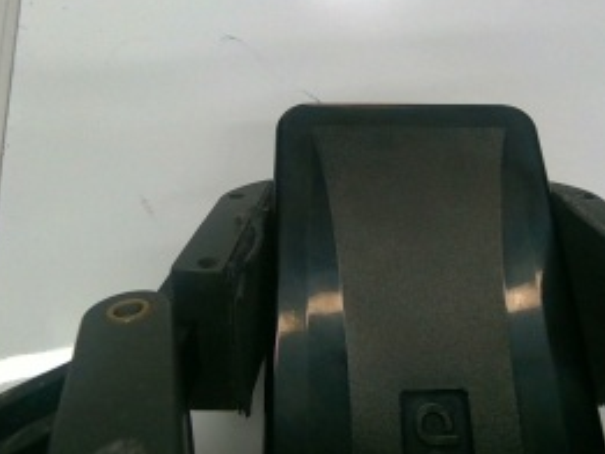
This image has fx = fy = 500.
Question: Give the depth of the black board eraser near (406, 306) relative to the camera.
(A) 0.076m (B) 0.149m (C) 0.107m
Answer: A

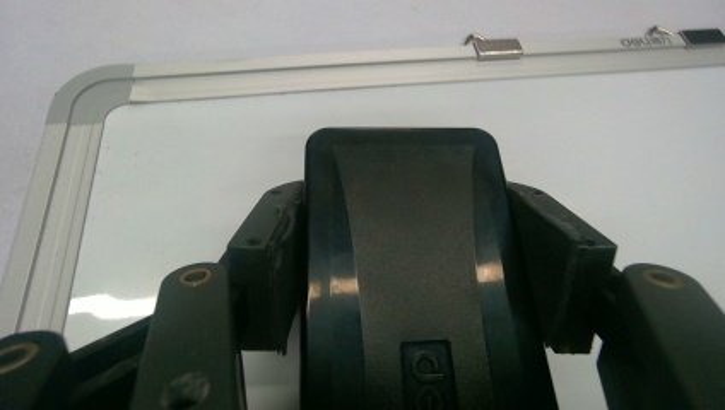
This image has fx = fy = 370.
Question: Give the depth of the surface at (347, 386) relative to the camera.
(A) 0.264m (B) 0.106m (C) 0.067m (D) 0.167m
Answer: C

